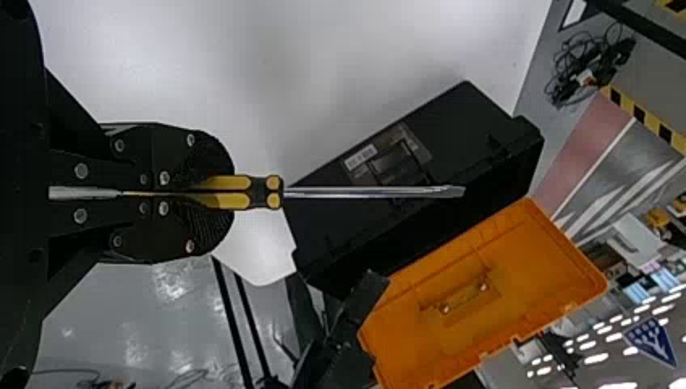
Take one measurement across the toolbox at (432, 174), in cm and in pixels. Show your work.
True size: about 34.4 cm
Opposite edges: (294, 257), (525, 119)
Apparent size = sqrt((525 - 294)^2 + (257 - 119)^2) = 269 px
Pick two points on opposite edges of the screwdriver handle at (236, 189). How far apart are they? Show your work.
True size: about 1.6 cm
Opposite edges: (236, 175), (236, 209)
Apparent size = 209 - 175 = 34 px
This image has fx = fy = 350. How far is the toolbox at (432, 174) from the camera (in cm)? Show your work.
Distance from the camera = focal length * true size / apparent size = 350 * 34.4 / 269 = 44.8 cm
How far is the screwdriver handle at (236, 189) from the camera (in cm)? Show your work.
Distance from the camera = focal length * true size / apparent size = 350 * 1.6 / 34 = 16.5 cm
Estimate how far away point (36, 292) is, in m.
0.10
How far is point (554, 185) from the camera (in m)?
3.68
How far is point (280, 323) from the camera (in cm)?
325.6
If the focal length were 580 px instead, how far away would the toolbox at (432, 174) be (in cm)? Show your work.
Distance from the camera = focal length * true size / apparent size = 580 * 34.4 / 269 = 74.2 cm
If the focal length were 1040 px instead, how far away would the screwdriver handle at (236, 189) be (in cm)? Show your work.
Distance from the camera = focal length * true size / apparent size = 1040 * 1.6 / 34 = 48.9 cm
